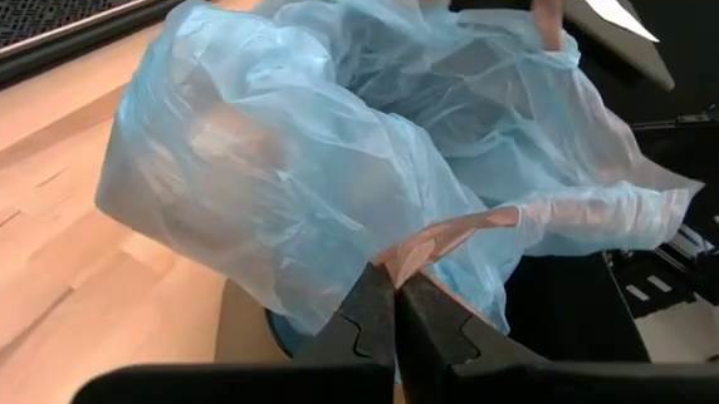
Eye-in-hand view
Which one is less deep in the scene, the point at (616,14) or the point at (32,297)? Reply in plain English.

Going with the point at (32,297).

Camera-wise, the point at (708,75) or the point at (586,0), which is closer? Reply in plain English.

The point at (586,0), by the look of it.

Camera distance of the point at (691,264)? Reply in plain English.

29.9 inches.

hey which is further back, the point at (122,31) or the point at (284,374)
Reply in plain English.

the point at (122,31)

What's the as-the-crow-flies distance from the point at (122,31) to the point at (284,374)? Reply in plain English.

22.2 inches or so.

